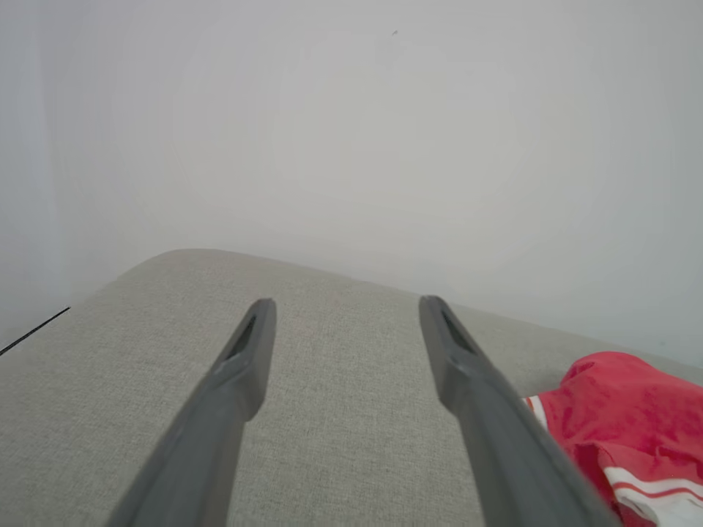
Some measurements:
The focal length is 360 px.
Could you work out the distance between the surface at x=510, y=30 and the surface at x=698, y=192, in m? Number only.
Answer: 0.428
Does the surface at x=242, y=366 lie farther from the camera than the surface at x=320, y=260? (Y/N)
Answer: N.
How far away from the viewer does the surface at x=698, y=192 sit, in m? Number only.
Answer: 0.586
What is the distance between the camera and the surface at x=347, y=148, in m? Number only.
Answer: 0.592
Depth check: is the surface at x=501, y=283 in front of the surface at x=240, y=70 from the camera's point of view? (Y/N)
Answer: N.
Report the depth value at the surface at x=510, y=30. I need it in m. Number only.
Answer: 0.502
